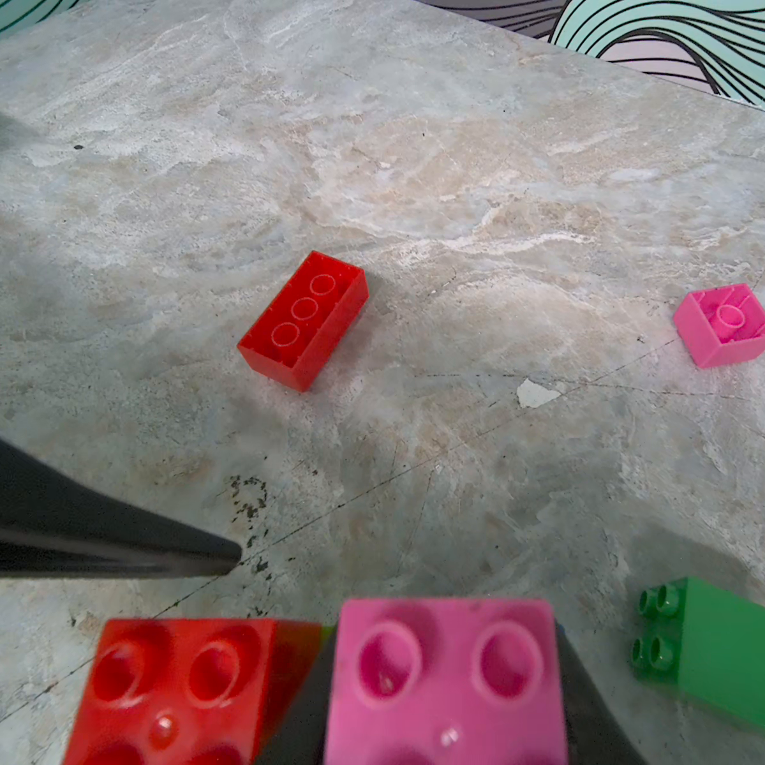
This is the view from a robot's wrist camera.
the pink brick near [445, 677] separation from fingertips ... 4 centimeters
